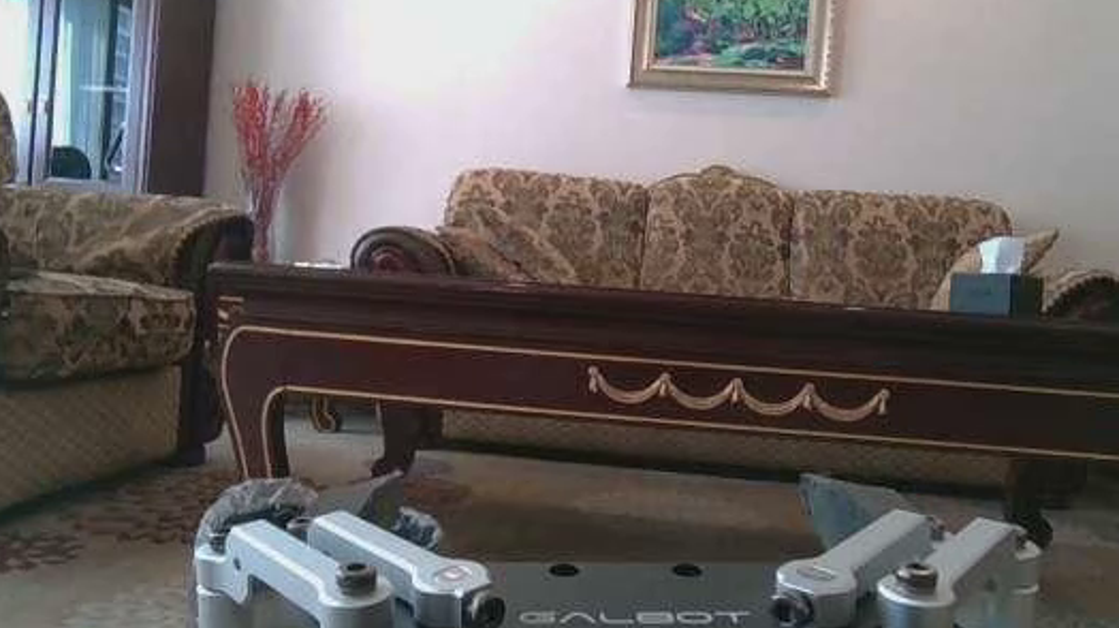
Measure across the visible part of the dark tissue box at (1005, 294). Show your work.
Physical size ≈ 15.8 cm
Opposite edges: (951, 294), (1041, 294)
Apparent size = 1041 − 951 = 90 px
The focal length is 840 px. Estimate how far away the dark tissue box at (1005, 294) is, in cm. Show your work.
Depth = focal length × physical size / apparent size = 840 × 15.8 / 90 = 147.5 cm
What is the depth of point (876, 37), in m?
3.249
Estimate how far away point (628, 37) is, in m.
3.360
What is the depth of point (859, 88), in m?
3.256
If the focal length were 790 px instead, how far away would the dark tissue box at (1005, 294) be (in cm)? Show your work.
Depth = focal length × physical size / apparent size = 790 × 15.8 / 90 = 138.7 cm
